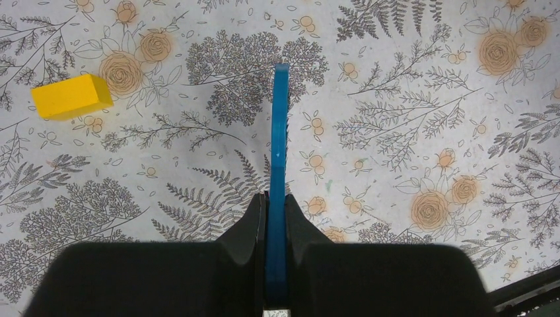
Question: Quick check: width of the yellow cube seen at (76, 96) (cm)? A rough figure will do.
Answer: 3 cm.

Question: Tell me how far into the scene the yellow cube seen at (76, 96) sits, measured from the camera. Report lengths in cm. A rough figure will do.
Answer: 23 cm.

